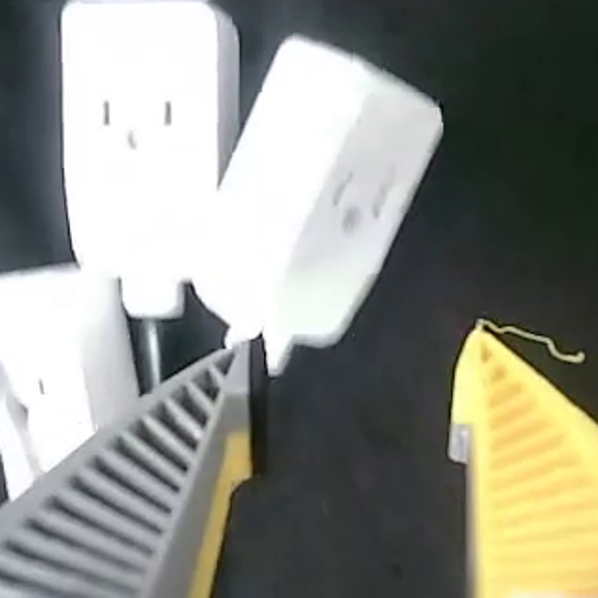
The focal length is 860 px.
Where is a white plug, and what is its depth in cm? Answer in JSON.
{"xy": [148, 63], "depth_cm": 15.4}
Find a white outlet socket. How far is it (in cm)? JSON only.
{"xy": [55, 332], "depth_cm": 15.6}
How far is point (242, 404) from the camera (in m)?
0.117
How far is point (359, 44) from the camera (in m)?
0.167
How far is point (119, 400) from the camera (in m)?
0.163
